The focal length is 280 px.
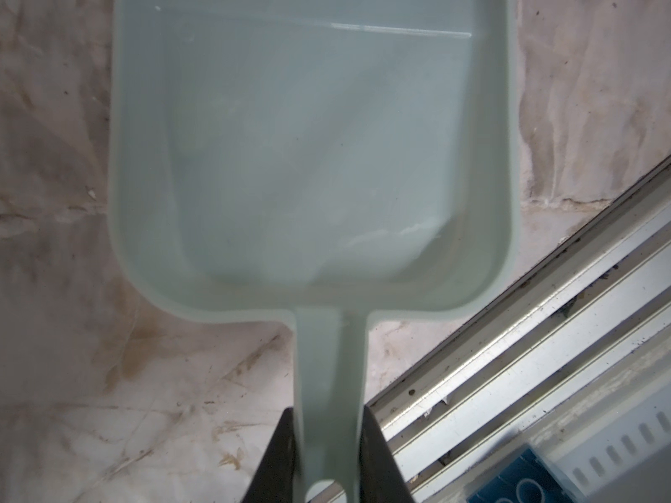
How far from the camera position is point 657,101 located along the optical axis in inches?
5.09

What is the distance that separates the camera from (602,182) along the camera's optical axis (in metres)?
0.135

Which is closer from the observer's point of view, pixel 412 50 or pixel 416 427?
pixel 412 50

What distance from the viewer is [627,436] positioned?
0.545 feet

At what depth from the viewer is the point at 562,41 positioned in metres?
0.121

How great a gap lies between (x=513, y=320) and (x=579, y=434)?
0.083 meters

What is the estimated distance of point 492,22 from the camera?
11.2 cm

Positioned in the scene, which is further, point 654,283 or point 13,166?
point 654,283

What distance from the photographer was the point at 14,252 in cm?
11.6

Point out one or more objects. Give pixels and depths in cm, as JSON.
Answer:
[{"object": "dustpan", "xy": [309, 152], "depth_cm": 10.5}]

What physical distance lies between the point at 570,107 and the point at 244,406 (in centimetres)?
19.8

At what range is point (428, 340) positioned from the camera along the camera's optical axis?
144mm

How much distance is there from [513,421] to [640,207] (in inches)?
4.67

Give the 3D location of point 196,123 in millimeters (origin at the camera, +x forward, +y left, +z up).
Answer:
(98, 49, 41)

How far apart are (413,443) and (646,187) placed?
0.163 meters

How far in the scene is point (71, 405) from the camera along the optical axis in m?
0.133

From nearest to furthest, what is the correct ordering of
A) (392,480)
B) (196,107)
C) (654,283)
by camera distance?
(392,480)
(196,107)
(654,283)

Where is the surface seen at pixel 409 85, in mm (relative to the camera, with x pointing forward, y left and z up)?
(110, -27, 58)
